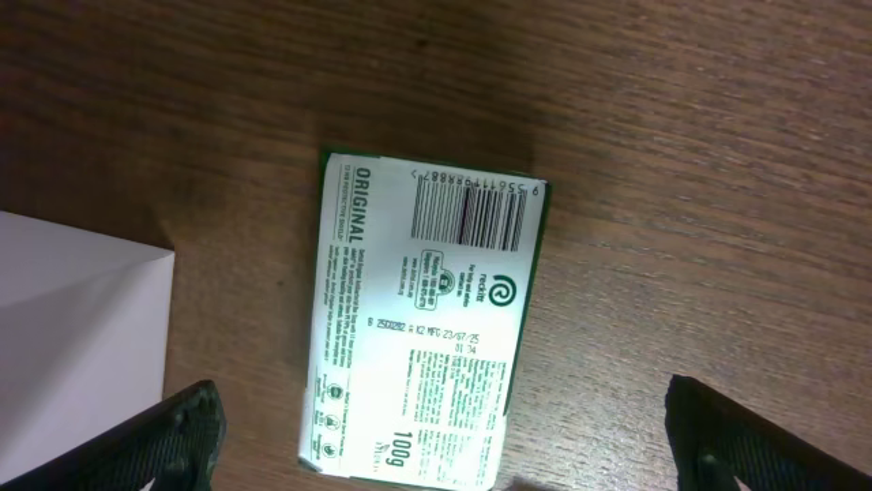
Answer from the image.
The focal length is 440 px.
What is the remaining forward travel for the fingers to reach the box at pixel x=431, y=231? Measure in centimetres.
Around 2.5cm
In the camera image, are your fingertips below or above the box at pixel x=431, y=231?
Below
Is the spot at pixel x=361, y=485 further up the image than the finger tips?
No
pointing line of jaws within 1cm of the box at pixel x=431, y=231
No
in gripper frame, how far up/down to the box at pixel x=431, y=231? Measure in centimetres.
3.0cm up
